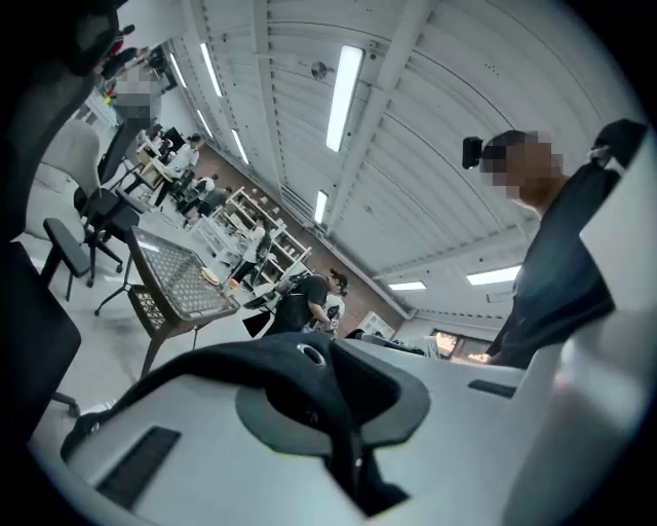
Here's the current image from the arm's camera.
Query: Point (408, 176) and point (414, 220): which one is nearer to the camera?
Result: Point (408, 176).
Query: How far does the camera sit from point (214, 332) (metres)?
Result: 1.45 meters.
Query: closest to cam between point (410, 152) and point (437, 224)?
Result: Point (410, 152).
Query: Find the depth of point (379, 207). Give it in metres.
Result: 2.62 meters.
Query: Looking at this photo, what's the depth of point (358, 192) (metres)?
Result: 2.70 meters.
